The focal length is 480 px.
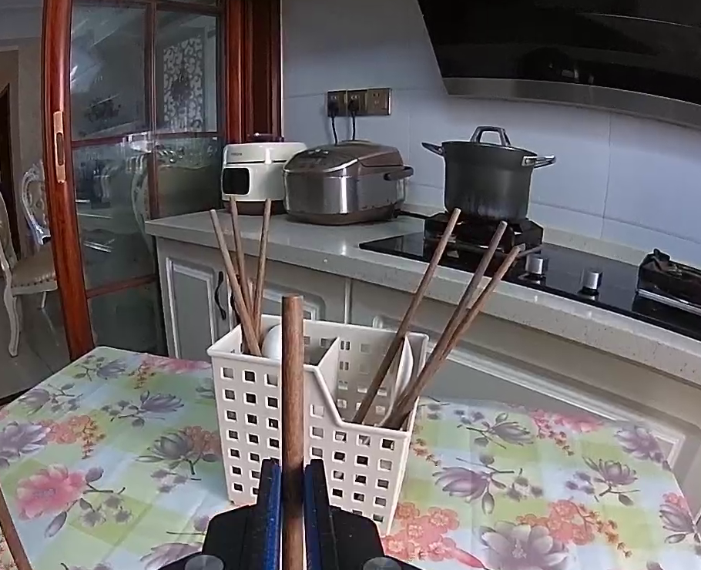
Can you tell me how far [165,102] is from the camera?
149.6 centimetres

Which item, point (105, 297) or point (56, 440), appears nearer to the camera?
point (56, 440)

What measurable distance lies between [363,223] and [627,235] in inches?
27.28

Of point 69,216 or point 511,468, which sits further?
point 69,216

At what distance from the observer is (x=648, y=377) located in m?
0.576

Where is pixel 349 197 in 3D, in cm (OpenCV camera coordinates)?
(0.0, -22.1, 119.3)

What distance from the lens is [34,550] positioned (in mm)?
275

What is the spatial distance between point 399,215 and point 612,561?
113.8 centimetres

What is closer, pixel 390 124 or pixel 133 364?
pixel 133 364

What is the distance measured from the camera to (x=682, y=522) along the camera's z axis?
1.130ft

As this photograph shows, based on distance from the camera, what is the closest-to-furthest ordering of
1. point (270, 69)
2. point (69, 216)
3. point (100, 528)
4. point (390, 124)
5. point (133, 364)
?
point (100, 528) → point (133, 364) → point (69, 216) → point (390, 124) → point (270, 69)

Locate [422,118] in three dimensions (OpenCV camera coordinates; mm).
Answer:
(224, -506, 1370)

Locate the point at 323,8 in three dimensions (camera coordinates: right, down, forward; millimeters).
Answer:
(-61, -991, 1491)

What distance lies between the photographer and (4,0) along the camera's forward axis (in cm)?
299.6

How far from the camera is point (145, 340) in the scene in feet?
5.320

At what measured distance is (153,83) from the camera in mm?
1435

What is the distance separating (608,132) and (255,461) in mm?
1136

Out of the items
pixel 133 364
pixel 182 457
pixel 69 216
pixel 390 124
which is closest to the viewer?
pixel 182 457

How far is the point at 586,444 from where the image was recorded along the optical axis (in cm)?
47.9

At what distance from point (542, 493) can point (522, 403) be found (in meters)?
0.339

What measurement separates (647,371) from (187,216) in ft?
4.281

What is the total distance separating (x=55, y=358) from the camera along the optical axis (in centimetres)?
222.3

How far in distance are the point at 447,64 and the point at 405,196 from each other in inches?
17.79
